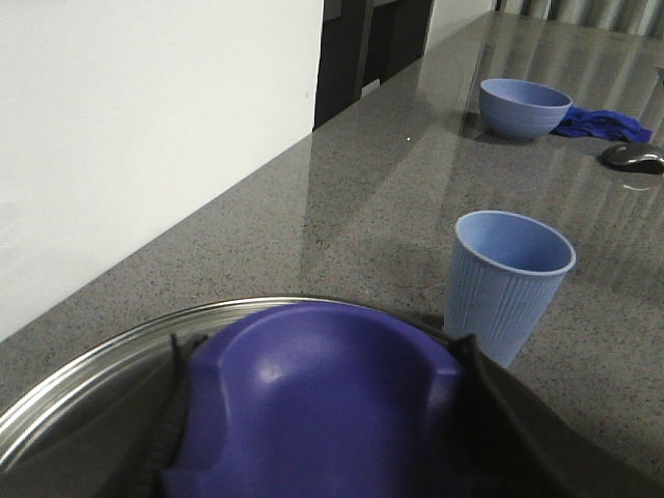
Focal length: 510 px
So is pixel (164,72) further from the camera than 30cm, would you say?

yes

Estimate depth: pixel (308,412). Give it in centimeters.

Around 9.4cm.

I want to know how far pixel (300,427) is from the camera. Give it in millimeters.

Looks like 92mm.

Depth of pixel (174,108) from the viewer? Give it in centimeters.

I'd estimate 46.8cm.

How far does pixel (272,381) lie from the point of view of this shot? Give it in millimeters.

Maybe 97mm.

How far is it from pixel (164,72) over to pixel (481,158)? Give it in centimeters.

It comes to 47.7cm.

